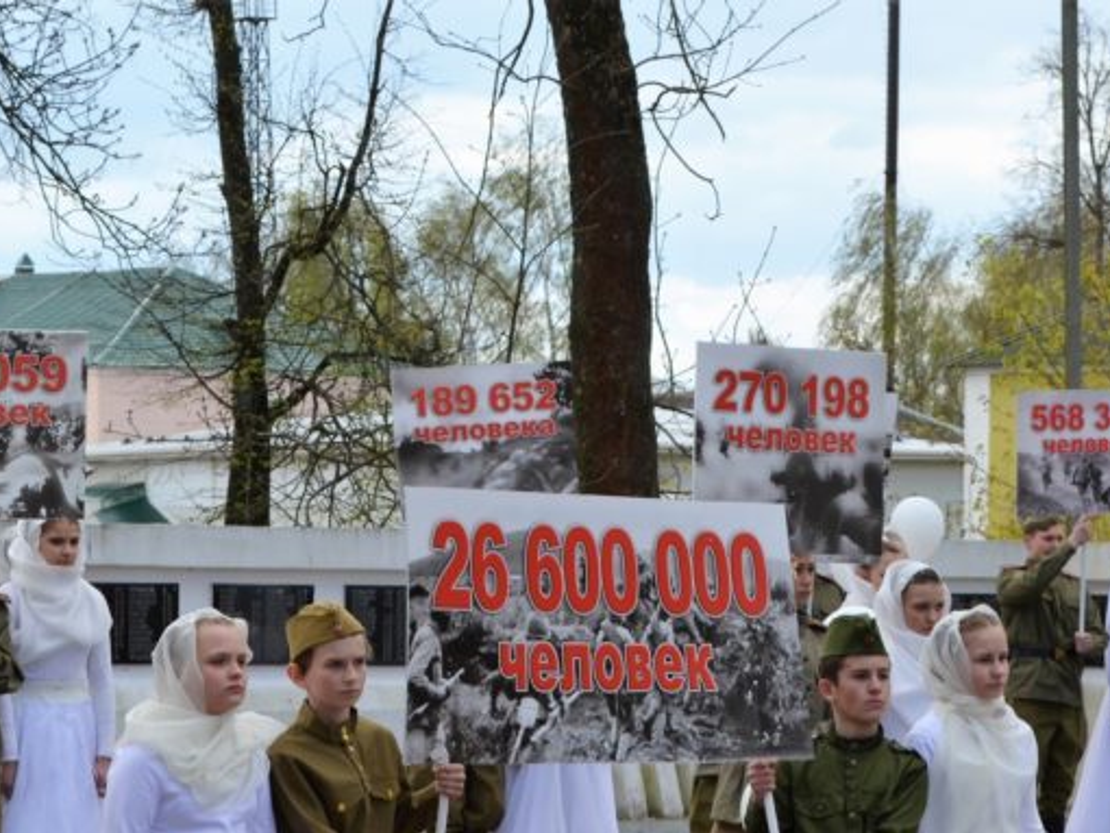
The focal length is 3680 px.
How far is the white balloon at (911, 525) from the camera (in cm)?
1634.4
